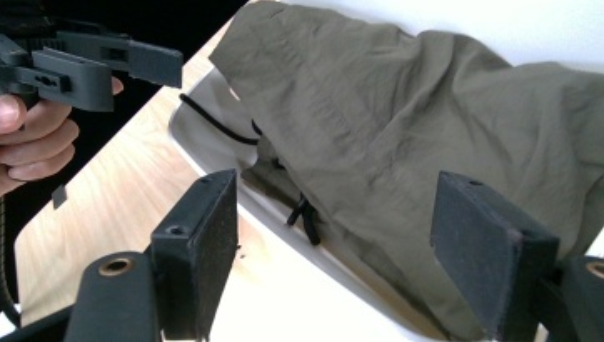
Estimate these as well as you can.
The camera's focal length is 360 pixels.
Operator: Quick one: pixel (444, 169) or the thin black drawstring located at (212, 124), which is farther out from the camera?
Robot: thin black drawstring located at (212, 124)
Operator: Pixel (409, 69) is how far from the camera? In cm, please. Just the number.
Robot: 24.2
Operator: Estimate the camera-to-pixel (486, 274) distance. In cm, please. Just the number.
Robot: 7.6
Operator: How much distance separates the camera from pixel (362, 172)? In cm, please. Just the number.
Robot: 22.5
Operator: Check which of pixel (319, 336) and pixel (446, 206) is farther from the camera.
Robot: pixel (319, 336)
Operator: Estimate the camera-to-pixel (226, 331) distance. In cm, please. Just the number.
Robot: 26.6
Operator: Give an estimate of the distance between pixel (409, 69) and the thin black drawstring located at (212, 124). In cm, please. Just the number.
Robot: 16.1
